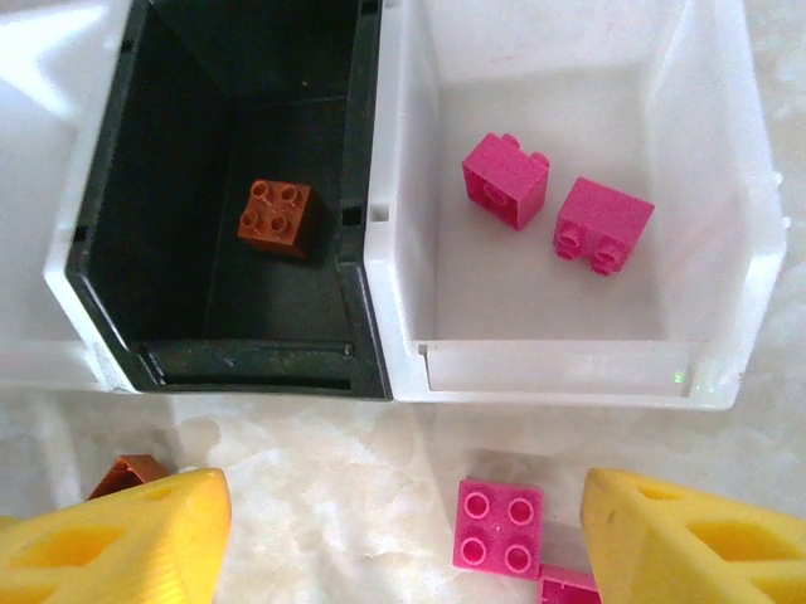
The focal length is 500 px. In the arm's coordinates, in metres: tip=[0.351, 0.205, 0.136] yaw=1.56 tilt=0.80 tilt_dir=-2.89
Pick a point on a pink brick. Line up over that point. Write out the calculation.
Pink brick: at (500, 524)
Going straight down, the gripper lands at: (474, 479)
Gap right in the picture ~ 0.009 m
Gap up in the picture ~ -0.016 m
Picture right, in the arm's axes = (cos(yaw), sin(yaw)) = (cos(1.56), sin(1.56)) = (0.011, 1.000)
Picture up, in the arm's axes = (-sin(yaw), cos(yaw)) = (-1.000, 0.011)
Move = gap right * picture right + gap up * picture up = 0.009 * (0.011, 1.000) + (-0.016) * (-1.000, 0.011) = (0.016, 0.009) m
Target = tip + move = (0.351, 0.205) + (0.016, 0.009) = (0.367, 0.214) m
Distance to move = sqrt(0.016**2 + 0.009**2) = 0.018 m
Lined up already (within 0.02 m)? 0.018 < 0.02, so yes
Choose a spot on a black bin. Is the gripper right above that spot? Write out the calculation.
Black bin: at (165, 151)
Going straight down, the gripper lands at: (474, 479)
Gap right in the picture ~ -0.133 m
Gap up in the picture ~ 0.145 m
Picture right, in the arm's axes = (cos(yaw), sin(yaw)) = (cos(1.56), sin(1.56)) = (0.011, 1.000)
Picture up, in the arm's axes = (-sin(yaw), cos(yaw)) = (-1.000, 0.011)
Move = gap right * picture right + gap up * picture up = -0.133 * (0.011, 1.000) + 0.145 * (-1.000, 0.011) = (-0.146, -0.131) m
Target = tip + move = (0.351, 0.205) + (-0.146, -0.131) = (0.205, 0.074) m
Distance to move = sqrt((-0.146)**2 + (-0.131)**2) = 0.196 m
Lined up (within 0.02 m)? 0.196 >= 0.02, so no
